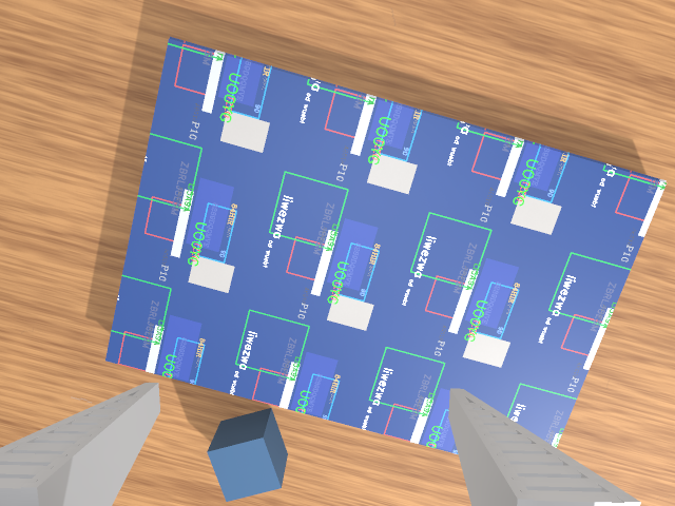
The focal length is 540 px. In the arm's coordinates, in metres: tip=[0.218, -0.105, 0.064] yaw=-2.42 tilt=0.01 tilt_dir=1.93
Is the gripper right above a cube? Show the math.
Cube: at (248, 454)
Spot straight below the gripper: (323, 283)
Gap right in the picture ≈ -0.036 m
Gap up in the picture ≈ -0.086 m
Picture right, in the arm's axes = (cos(yaw), sin(yaw)) = (cos(-2.42), sin(-2.42)) = (-0.751, -0.661)
Picture up, in the arm's axes = (-sin(yaw), cos(yaw)) = (0.661, -0.751)
Move = gap right * picture right + gap up * picture up = -0.036 * (-0.751, -0.661) + (-0.086) * (0.661, -0.751) = (-0.030, 0.088) m
Target = tip + move = (0.218, -0.105) + (-0.030, 0.088) = (0.188, -0.017) m
Distance to move = sqrt((-0.030)^2 + 0.088^2) = 0.093 m
Lined up (within 0.02 m)? 0.093 >= 0.02, so no
